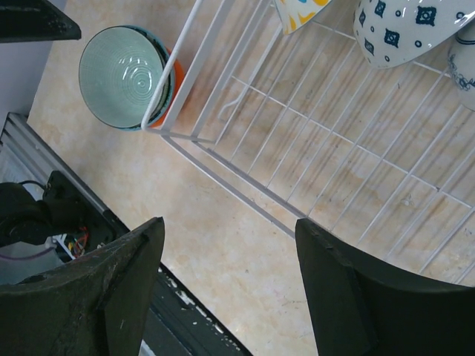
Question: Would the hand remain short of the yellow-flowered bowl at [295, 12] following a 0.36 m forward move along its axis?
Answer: no

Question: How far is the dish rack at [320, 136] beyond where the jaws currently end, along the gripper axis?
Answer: The dish rack at [320, 136]: 16.9 cm.

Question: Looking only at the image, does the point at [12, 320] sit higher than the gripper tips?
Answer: No.

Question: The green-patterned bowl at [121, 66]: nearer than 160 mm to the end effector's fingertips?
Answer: no

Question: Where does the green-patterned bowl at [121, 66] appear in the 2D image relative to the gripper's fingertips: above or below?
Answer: In the 2D image, the green-patterned bowl at [121, 66] is above the gripper's fingertips.

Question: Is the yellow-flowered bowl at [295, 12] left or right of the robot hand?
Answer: Right for the yellow-flowered bowl at [295, 12].

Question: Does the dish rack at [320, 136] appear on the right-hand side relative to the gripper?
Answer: yes

